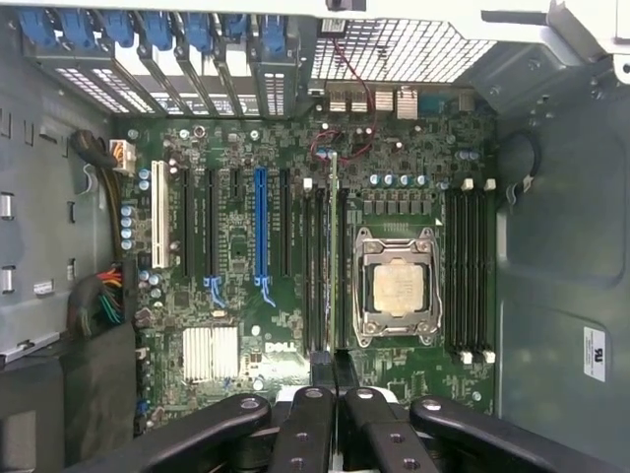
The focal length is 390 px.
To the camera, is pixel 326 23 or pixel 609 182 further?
pixel 609 182

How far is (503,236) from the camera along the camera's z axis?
0.342 meters

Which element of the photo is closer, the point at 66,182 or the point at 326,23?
the point at 326,23

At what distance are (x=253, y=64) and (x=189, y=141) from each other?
0.125m

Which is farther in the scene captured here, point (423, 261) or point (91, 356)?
point (423, 261)

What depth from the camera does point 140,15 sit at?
0.647ft

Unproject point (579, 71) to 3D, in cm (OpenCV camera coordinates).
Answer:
(14.8, -9.5, 21.4)

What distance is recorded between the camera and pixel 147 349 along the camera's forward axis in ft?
1.060

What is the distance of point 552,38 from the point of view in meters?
0.207

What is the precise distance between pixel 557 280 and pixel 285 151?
230mm

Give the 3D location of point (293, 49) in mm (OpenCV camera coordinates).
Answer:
(-12, -110, 222)

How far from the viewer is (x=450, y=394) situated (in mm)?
345

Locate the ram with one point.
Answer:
(334, 246)

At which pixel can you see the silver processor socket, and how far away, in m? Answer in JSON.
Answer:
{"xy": [398, 286], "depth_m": 0.333}

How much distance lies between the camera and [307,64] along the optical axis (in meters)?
0.269

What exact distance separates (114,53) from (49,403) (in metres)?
0.193

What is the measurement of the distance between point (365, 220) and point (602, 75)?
0.185m

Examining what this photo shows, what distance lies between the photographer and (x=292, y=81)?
0.247 m

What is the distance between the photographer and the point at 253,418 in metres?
0.094
